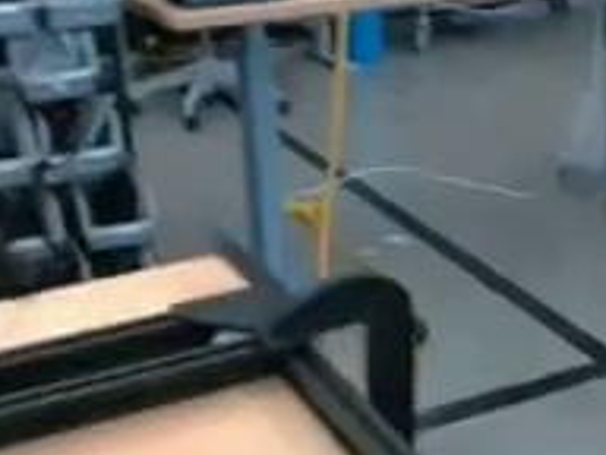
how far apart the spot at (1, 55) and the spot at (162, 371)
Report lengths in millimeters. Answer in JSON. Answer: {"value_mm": 1584}
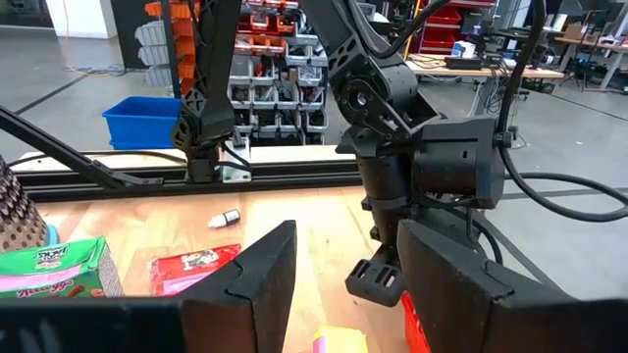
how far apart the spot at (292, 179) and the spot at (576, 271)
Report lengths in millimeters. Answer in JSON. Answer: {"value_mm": 1782}
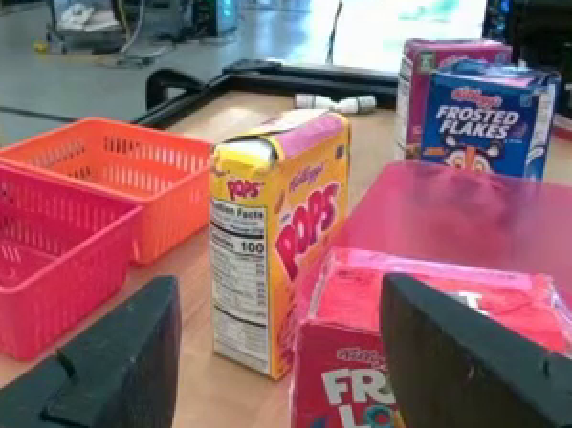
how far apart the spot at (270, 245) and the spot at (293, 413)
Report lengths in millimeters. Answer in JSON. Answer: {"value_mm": 105}
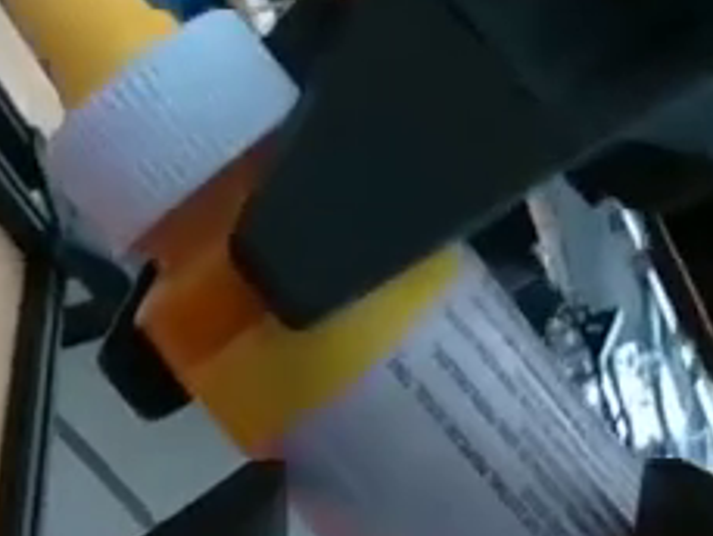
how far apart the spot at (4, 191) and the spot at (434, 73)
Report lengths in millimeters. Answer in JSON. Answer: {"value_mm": 538}
